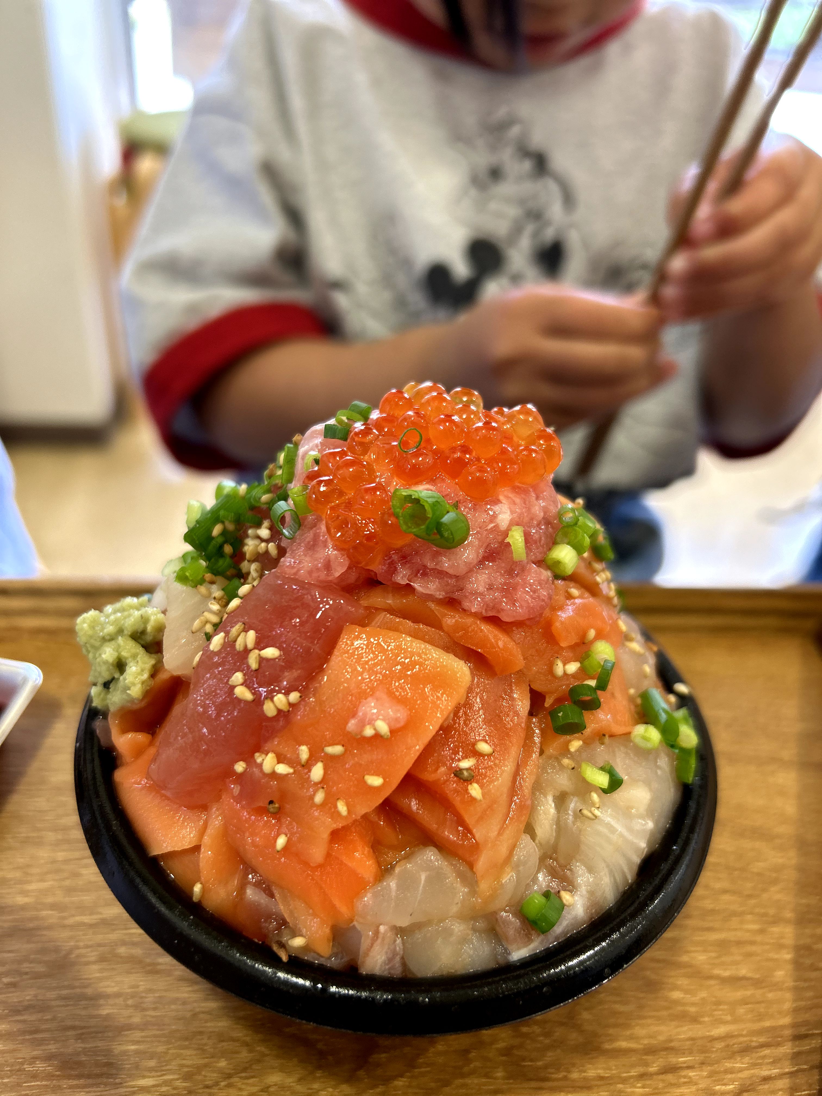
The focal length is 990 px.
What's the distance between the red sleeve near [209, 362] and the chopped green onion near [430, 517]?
10.7 in
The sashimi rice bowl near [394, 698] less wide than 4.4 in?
no
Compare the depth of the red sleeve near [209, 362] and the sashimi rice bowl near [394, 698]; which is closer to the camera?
the sashimi rice bowl
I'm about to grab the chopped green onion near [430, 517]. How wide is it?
0.4 in
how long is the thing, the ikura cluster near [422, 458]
2.5 in
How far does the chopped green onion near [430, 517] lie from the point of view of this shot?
9.3 in
